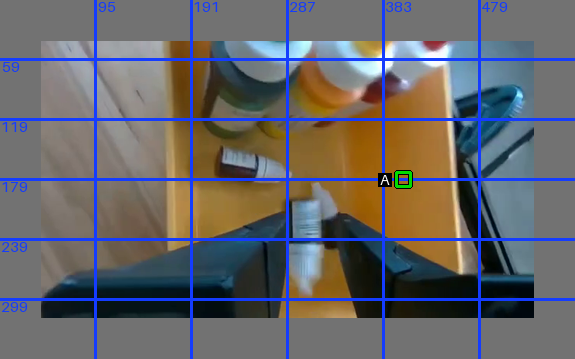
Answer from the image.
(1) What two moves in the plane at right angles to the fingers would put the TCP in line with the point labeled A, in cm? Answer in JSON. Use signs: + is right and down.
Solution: {"right_cm": 5.9, "down_cm": 0.0}
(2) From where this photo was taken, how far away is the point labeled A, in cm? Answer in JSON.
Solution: {"answer_cm": 15.8}
